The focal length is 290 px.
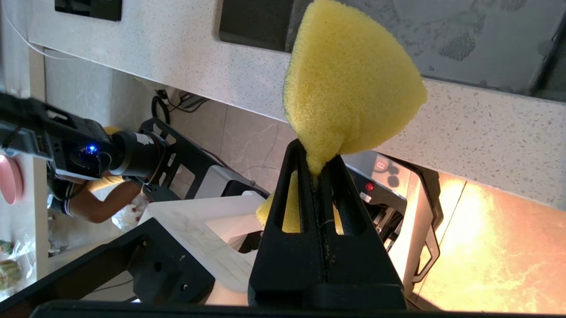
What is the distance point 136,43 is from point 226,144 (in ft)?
3.480

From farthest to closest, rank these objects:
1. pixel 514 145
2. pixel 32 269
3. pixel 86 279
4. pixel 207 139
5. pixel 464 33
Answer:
pixel 207 139 > pixel 32 269 > pixel 464 33 > pixel 514 145 > pixel 86 279

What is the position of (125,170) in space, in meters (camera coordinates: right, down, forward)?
(-0.300, 0.020, 0.539)

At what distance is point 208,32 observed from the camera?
50.6cm

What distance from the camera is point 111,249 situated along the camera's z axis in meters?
0.237

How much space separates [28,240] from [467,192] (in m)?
1.744

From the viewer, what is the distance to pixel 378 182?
999mm

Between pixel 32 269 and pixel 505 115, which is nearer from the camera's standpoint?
pixel 505 115

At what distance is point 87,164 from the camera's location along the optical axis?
18.95 inches

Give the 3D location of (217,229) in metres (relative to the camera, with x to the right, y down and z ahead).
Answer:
(-0.081, 0.085, 0.348)

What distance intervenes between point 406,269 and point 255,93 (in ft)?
2.746

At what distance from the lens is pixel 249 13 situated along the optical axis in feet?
1.768

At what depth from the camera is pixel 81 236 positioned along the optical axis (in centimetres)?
262.0

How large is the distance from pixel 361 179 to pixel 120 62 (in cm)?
80.9

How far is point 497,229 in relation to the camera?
103.5 centimetres

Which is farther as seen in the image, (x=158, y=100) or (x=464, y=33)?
(x=158, y=100)

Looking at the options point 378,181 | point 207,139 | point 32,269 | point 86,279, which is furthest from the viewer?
point 207,139

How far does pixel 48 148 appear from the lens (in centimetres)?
43.5

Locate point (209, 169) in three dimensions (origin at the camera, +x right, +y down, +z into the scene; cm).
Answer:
(-14.1, 1.9, 54.3)

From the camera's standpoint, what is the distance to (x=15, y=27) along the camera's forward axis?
93.2cm

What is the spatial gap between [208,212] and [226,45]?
0.975 feet

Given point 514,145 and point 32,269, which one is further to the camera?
point 32,269

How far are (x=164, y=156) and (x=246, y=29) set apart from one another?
0.302 m
